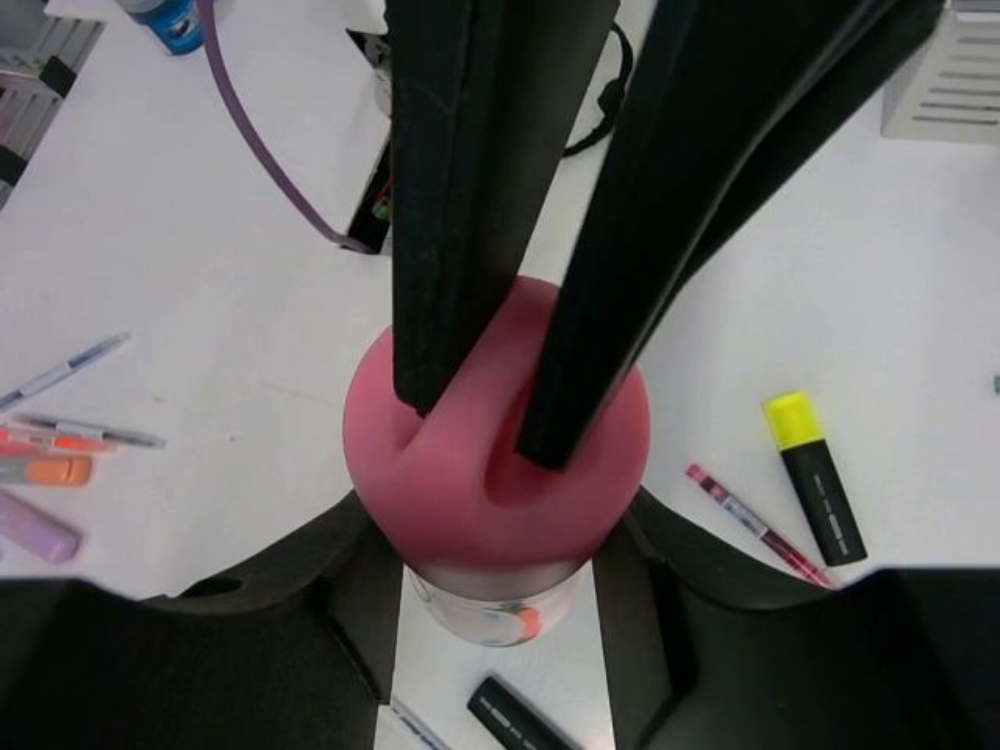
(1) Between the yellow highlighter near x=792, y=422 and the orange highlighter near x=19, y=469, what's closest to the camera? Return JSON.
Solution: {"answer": "yellow highlighter"}
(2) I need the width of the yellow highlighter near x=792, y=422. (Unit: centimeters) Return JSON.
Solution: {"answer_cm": 2.6}
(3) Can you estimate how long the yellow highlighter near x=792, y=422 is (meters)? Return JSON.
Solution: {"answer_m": 0.104}
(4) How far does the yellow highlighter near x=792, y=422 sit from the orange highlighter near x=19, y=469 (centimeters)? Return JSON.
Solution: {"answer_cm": 59.0}
